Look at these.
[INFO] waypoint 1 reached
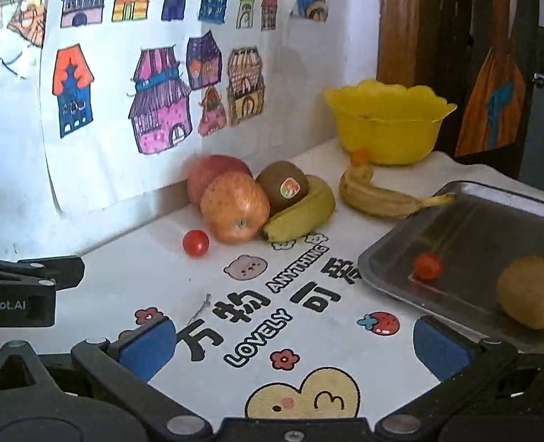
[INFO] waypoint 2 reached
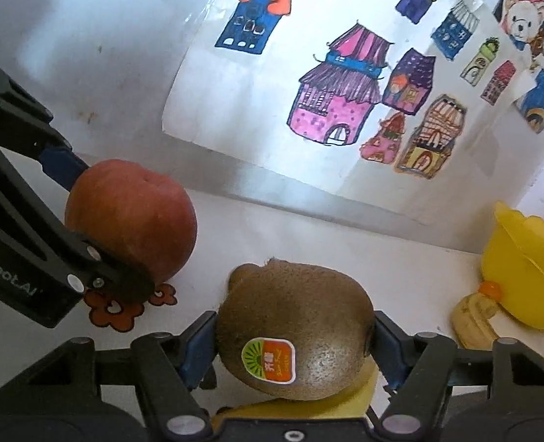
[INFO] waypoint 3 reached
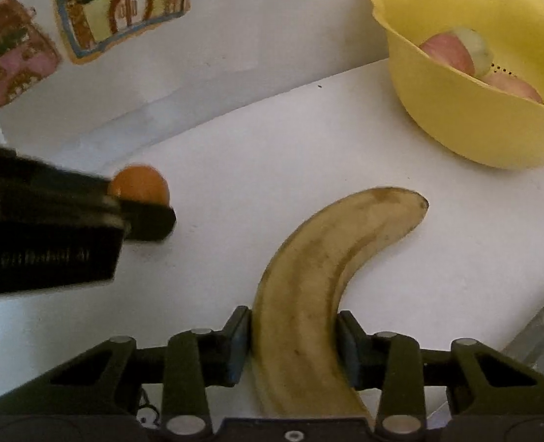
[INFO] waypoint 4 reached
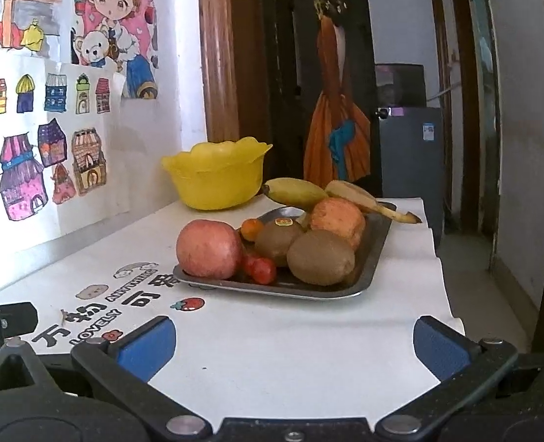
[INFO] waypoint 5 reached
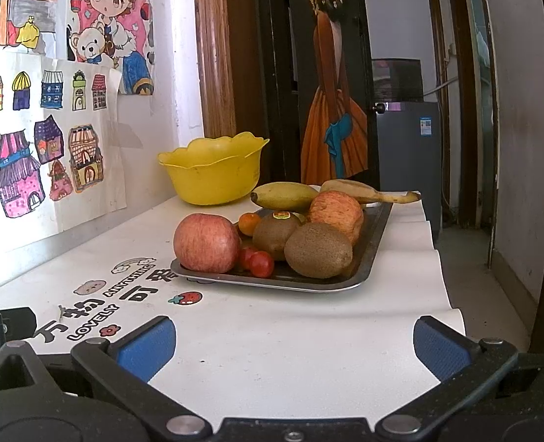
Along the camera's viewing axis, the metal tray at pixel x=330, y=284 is 0.300 m out.
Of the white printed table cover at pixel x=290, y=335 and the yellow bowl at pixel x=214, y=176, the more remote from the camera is the yellow bowl.
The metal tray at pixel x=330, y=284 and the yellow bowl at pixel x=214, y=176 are 0.395 m apart.
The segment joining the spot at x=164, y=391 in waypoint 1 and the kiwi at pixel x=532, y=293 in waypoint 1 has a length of 0.272 m.
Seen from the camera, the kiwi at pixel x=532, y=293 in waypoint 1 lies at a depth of 0.227 m.
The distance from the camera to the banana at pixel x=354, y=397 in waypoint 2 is 0.126 m.
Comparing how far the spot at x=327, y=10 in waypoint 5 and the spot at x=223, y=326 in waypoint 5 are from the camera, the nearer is the spot at x=223, y=326 in waypoint 5.
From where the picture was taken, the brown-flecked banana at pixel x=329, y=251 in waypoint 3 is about 0.142 m away.
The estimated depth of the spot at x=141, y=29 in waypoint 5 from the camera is 0.654 m.
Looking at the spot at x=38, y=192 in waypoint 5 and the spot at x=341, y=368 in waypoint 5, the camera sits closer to the spot at x=341, y=368 in waypoint 5.
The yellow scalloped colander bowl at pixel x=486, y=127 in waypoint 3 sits 0.192 m from the camera.
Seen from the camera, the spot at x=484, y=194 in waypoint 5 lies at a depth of 2.248 m.
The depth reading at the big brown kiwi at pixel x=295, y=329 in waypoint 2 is 0.113 m.
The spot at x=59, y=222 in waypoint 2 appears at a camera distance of 0.115 m.
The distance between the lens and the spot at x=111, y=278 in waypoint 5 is 0.389 m.
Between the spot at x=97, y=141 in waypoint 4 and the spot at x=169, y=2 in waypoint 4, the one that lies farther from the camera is the spot at x=169, y=2 in waypoint 4.
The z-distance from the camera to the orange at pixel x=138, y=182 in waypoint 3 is 0.164 m.
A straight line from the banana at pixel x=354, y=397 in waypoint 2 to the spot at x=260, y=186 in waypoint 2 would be 0.238 m long.
